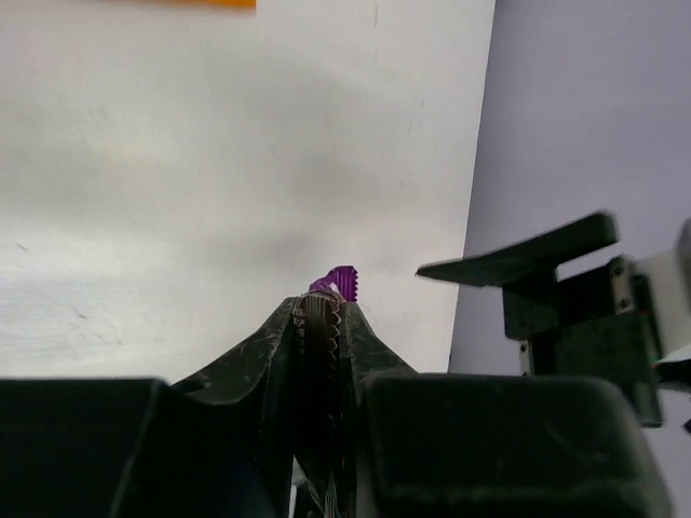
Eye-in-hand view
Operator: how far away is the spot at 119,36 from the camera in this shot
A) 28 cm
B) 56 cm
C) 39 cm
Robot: A
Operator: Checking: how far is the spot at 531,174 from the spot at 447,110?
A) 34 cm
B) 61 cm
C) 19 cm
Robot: C
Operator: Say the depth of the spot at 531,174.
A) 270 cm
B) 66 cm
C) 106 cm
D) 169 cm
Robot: B
